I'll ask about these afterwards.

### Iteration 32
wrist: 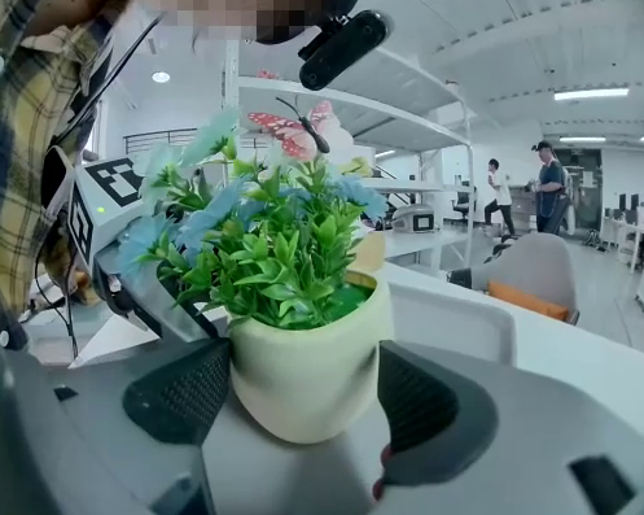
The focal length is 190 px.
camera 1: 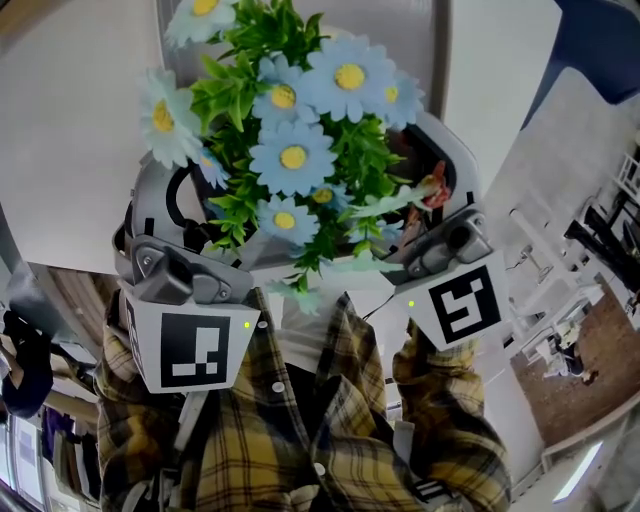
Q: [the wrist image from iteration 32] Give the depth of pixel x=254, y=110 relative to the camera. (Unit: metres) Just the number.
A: 0.811

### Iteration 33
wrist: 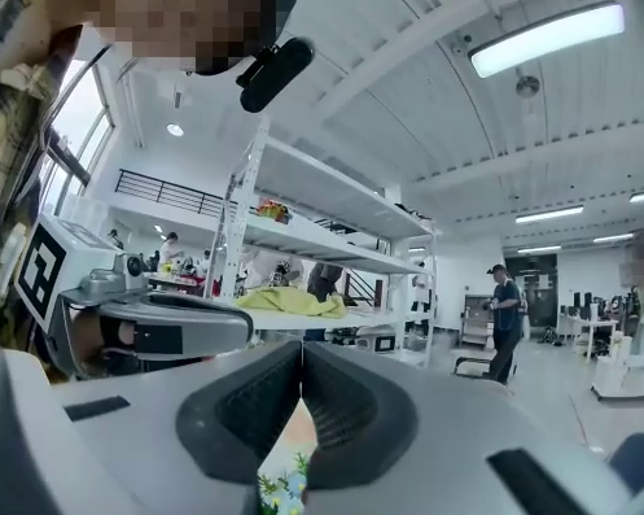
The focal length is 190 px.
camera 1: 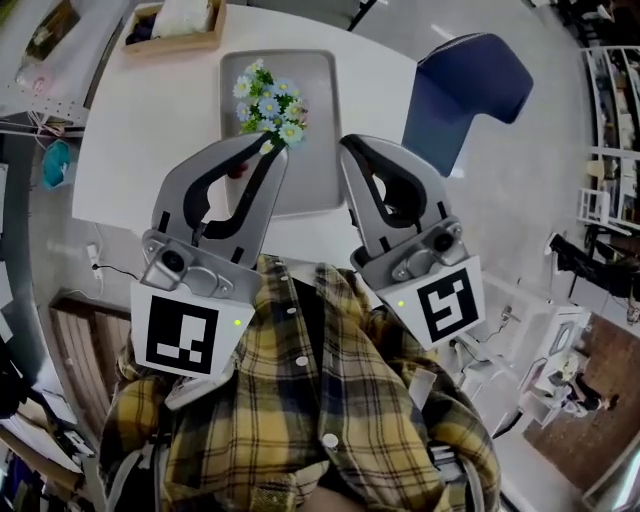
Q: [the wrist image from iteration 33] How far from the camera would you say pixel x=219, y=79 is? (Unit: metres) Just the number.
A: 1.149
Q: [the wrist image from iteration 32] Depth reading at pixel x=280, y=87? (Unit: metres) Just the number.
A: 0.649
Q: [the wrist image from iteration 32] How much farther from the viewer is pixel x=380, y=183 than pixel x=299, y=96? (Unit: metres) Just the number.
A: 0.259
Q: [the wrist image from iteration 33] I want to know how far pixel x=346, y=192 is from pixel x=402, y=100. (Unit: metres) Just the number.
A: 1.175
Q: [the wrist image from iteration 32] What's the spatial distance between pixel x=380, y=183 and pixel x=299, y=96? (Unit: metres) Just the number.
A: 0.583
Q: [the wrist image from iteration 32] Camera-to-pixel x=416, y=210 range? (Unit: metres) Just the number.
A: 1.627
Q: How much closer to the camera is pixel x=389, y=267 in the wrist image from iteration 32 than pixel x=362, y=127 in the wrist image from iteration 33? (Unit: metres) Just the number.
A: 1.418
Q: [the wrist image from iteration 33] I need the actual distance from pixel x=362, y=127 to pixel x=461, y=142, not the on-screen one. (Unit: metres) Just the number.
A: 1.197
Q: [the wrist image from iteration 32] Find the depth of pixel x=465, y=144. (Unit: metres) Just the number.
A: 1.440
